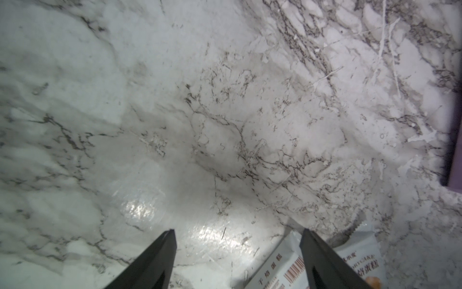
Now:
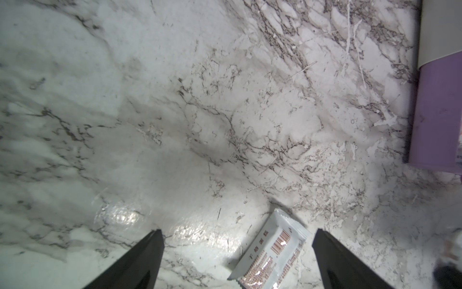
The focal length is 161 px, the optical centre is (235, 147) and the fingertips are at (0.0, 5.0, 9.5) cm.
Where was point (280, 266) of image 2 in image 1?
out of view
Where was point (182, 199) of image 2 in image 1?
[185, 216]
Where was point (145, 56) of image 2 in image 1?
[152, 60]
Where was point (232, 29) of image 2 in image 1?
[248, 30]
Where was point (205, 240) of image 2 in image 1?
[207, 261]
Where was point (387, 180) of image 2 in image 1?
[420, 205]
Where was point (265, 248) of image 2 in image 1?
[277, 275]
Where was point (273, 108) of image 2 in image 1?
[289, 119]
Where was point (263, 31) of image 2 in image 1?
[283, 32]
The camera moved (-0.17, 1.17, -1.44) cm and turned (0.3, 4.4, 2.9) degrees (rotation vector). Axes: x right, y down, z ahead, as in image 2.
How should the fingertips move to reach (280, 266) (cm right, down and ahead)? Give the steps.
Match in image 1: out of view, so can't triangulate
Depth by eye: about 15.0 cm
Right of the camera: about 4.1 cm
Down from the camera: about 10.3 cm
Offset = (right, down, depth) - fingertips = (4.1, 10.3, 15.0) - (0.0, 5.0, 9.5) = (4.1, 5.3, 5.5) cm
Between the fingers? no
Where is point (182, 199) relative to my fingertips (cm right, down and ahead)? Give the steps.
Match in image 1: (185, 216)
Lens distortion: small
Corrected for the turn = (185, 216) rotated by (-0.3, -4.4, -2.9) degrees = (175, 222)
Disparity in y = 222 - 199 = 23 px
Pixels from centre = 222 - 147 = 75 px
Depth = (focal length * move down - pixels from centre * move ahead) / disparity = (161 * 1.17 - 75 * (-1.44)) / 23 = (188.37 - (-108)) / 23 = 296.37 / 23 = 12.9 cm
Right of the camera: about -4.2 cm
Down from the camera: about 3.9 cm
Offset = (right, down, depth) - fingertips = (-4.2, 3.9, 12.9) - (0.0, 5.0, 9.5) = (-4.2, -1.1, 3.4) cm
Between the fingers? no
